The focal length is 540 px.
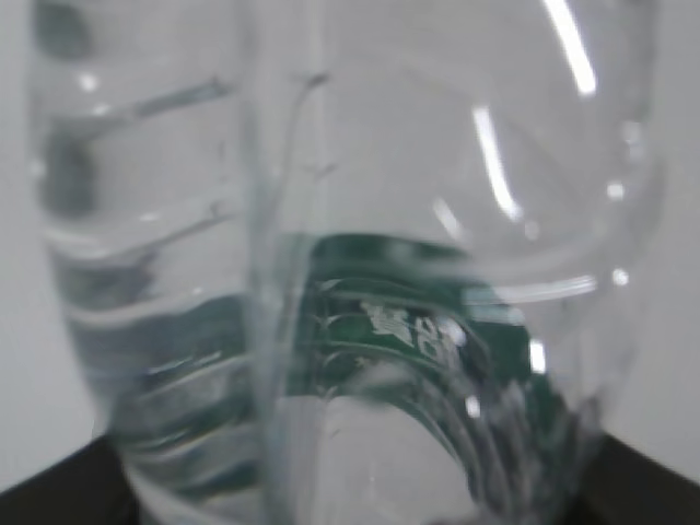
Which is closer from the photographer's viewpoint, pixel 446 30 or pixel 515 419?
pixel 515 419

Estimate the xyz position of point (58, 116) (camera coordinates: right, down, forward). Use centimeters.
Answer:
(-17.2, -7.4, 31.6)

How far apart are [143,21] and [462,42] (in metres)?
0.19

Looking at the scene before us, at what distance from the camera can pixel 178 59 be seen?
12.85 inches

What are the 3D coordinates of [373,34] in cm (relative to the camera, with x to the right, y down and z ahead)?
(1.3, -12.8, 33.1)

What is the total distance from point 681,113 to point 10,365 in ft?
1.40

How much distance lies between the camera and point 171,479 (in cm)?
7.5

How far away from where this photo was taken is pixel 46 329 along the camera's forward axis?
13.98 inches

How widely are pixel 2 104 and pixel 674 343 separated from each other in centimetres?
41.4

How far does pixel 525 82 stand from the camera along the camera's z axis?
333 mm

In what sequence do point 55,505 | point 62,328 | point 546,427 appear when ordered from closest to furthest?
point 55,505 → point 546,427 → point 62,328

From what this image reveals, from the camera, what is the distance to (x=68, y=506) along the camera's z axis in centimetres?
6.1

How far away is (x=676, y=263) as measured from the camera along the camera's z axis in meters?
0.32

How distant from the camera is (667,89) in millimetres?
327

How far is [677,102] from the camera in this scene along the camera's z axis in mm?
327

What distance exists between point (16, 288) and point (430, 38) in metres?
0.29

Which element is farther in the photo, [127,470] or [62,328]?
[62,328]
